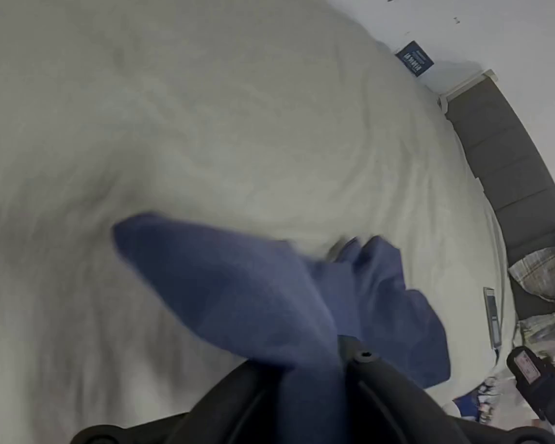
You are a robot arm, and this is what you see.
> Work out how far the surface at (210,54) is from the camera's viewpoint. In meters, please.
Somewhere near 0.291 m.
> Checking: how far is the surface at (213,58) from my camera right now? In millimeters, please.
The depth is 291 mm.
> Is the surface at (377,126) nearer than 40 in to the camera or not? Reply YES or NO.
YES.
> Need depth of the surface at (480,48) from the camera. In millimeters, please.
Depth: 861 mm.
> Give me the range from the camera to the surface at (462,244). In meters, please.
About 0.558 m.
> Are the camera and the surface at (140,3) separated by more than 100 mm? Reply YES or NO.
YES.
